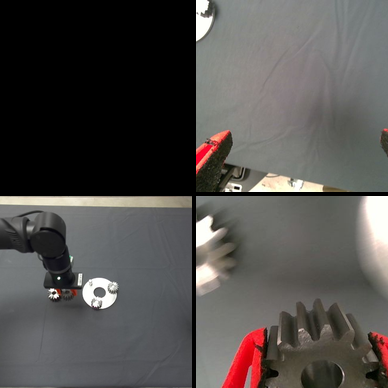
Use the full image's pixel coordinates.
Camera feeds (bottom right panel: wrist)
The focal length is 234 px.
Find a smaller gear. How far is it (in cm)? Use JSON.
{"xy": [318, 371], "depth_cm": 8.9}
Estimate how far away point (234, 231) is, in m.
0.16
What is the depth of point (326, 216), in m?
0.15
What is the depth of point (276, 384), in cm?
8.3
